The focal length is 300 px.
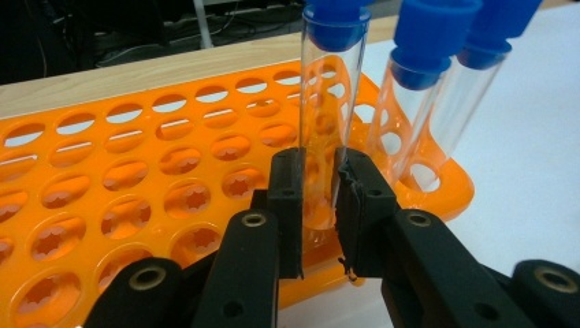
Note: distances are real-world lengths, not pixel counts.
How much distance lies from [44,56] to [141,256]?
1313 mm

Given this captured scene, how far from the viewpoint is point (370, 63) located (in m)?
0.278

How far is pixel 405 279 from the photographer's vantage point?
0.067 m

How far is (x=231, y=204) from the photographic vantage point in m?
0.113

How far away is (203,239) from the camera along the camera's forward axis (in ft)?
0.354

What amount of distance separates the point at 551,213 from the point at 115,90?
35.0 centimetres

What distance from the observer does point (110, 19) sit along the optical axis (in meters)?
1.482

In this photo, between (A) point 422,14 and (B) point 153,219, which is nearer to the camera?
(A) point 422,14

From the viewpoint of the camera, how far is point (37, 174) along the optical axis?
124mm

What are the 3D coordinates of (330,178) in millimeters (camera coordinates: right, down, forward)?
(11, 4, 81)

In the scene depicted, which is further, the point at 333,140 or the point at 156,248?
the point at 156,248

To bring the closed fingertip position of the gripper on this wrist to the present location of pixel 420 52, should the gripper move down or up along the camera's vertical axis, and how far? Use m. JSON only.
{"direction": "up", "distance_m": 0.032}

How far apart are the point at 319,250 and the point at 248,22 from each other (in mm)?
1948

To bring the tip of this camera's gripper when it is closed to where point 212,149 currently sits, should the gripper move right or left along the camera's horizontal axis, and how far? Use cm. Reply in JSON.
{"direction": "left", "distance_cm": 4.5}

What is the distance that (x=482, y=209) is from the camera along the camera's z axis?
16.6 cm

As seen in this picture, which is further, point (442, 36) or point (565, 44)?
point (565, 44)

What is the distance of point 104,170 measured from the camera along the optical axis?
12.5 cm

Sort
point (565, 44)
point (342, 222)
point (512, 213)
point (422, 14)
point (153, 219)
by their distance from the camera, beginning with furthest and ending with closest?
point (565, 44), point (512, 213), point (153, 219), point (342, 222), point (422, 14)

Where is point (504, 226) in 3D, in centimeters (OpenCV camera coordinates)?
(11.6, 3.4, 15.9)

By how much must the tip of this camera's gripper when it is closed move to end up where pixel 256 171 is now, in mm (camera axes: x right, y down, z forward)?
(-24, -4, 12)

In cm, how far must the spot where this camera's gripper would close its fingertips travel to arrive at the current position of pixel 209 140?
5.5

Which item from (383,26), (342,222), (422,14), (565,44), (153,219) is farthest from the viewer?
(383,26)

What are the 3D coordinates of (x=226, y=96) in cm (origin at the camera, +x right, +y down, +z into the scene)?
(-3.4, -3.7, 16.0)

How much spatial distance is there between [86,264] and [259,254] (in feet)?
0.239

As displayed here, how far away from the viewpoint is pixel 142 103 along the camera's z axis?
15.6 centimetres

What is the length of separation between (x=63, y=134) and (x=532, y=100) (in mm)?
321
